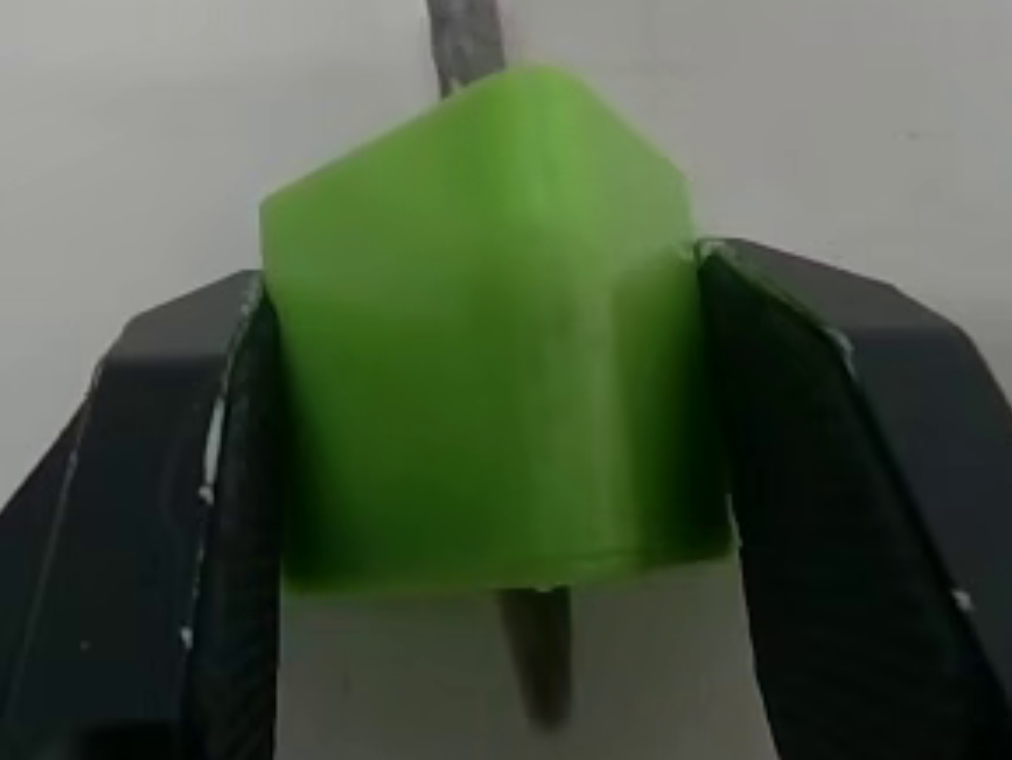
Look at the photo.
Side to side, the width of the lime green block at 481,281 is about 2.8cm.
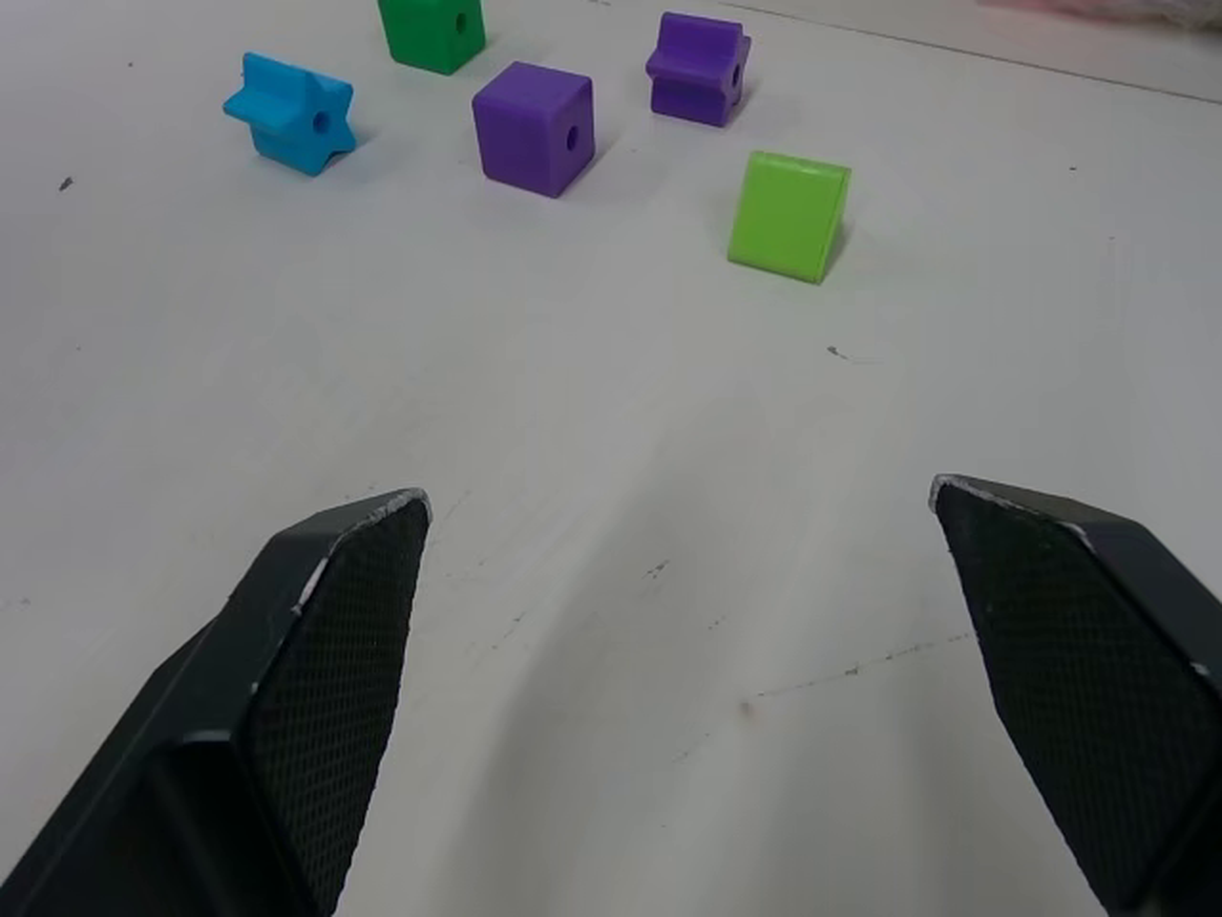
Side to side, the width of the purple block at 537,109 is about 4.1cm.
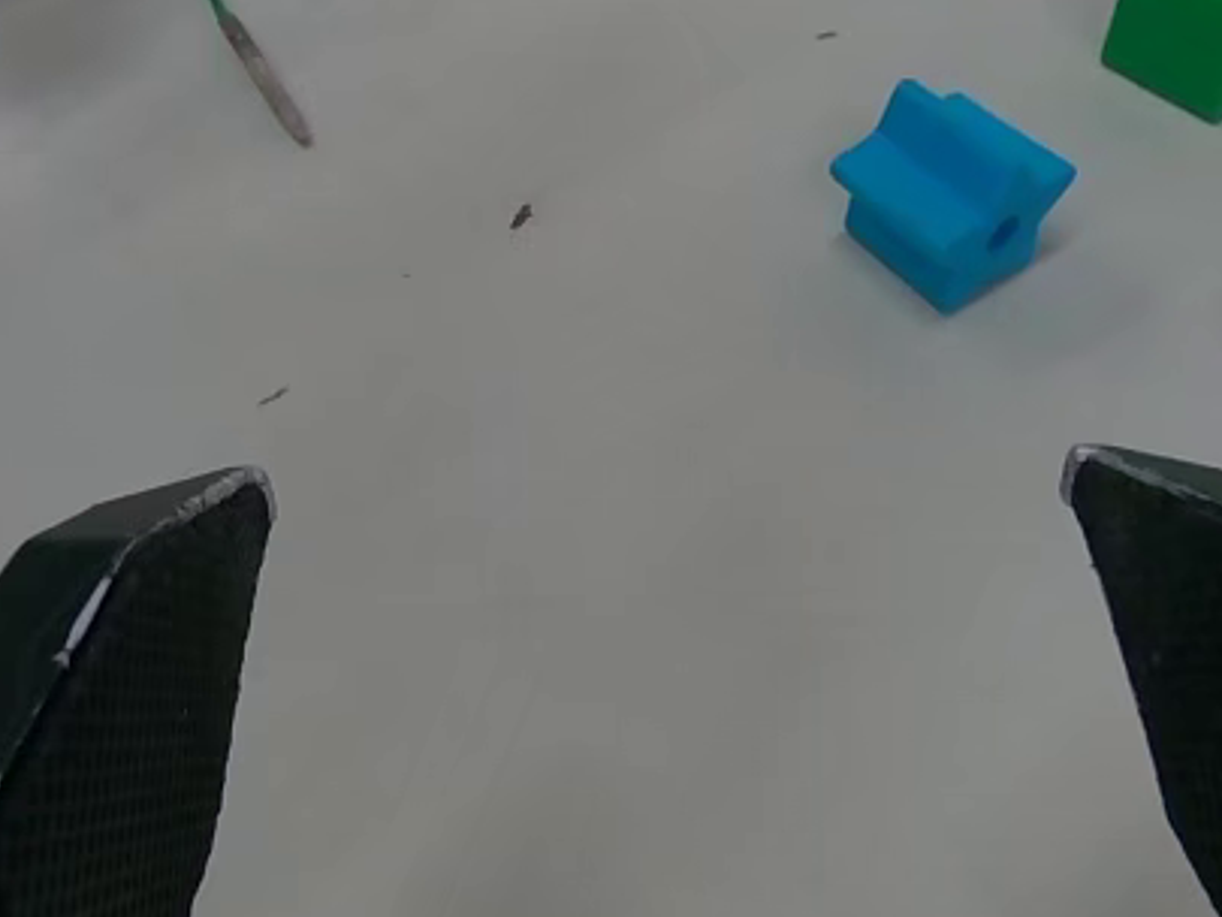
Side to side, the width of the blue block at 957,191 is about 3.6cm.
